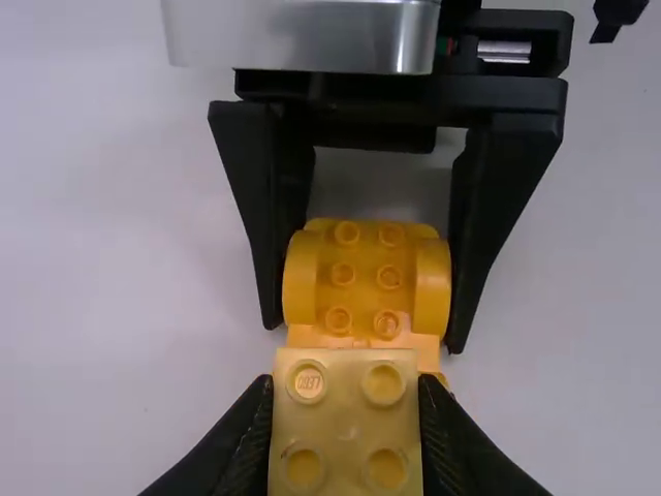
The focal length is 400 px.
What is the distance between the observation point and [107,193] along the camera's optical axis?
0.187m

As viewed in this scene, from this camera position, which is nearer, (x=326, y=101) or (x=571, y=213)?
(x=326, y=101)

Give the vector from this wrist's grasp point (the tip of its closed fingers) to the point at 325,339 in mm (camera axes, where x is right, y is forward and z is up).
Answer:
(-5, 43, 5)

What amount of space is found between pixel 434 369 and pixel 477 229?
4.7cm

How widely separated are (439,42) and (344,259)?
7.4cm

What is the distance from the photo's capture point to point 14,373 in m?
0.157

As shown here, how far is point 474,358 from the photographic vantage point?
149 mm

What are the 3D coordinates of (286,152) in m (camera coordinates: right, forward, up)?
(-0.018, 0.136, 0.033)

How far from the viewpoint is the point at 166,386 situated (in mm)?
152

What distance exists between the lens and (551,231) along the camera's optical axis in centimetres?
16.6

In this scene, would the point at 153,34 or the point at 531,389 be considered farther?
the point at 153,34

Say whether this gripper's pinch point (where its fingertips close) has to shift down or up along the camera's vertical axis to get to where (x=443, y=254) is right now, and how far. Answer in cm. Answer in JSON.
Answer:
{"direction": "up", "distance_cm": 3.4}

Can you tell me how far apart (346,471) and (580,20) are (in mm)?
243

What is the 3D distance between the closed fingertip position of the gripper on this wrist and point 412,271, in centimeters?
5.8

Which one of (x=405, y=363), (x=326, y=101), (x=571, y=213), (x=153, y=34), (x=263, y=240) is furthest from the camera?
(x=153, y=34)

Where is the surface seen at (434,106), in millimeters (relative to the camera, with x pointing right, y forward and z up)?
(26, 111, 40)

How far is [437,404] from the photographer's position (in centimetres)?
7.6

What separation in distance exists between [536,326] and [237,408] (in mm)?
122

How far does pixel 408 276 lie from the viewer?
14.0 centimetres

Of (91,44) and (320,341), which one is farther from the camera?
(91,44)

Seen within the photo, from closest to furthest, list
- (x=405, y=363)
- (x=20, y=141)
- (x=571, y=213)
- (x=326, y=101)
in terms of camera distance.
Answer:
(x=405, y=363)
(x=326, y=101)
(x=571, y=213)
(x=20, y=141)

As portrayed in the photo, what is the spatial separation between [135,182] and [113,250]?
3.5cm

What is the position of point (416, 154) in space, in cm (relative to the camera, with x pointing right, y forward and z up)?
(3.5, 18.5, 4.5)

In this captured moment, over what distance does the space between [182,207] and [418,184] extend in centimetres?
10.7

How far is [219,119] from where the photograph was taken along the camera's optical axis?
119mm

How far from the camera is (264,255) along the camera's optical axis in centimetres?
13.9

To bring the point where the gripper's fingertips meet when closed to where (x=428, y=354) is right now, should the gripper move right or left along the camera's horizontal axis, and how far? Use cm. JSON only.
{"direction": "right", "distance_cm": 2.9}
